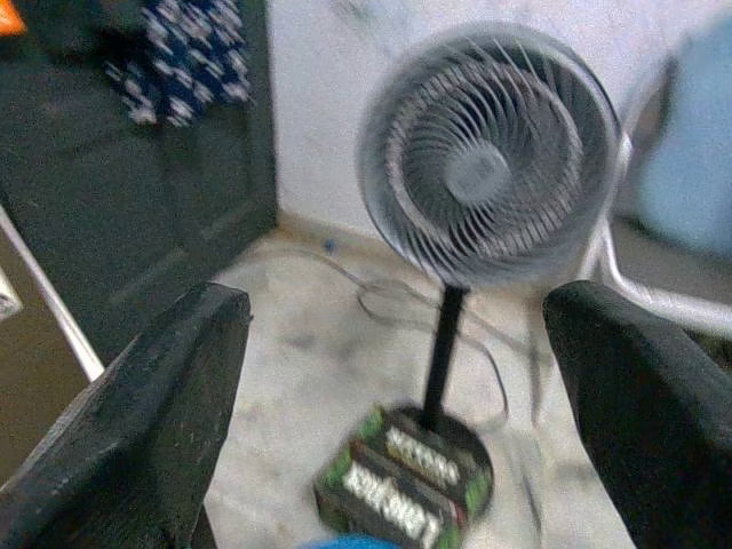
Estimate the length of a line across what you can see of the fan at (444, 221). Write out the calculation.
Physical size ≈ 22.2 cm
Endpoints: (361, 185), (556, 271)
Size in pixels = √((556 - 361)² + (271 - 185)²) = 213 px
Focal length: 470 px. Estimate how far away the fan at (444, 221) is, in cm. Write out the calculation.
Depth = focal length × physical size / size in pixels = 470 × 22.2 / 213 = 49.0 cm
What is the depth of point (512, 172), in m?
0.458
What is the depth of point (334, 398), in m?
1.036
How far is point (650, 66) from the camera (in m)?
0.982
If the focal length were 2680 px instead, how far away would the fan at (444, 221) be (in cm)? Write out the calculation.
Depth = focal length × physical size / size in pixels = 2680 × 22.2 / 213 = 279.3 cm
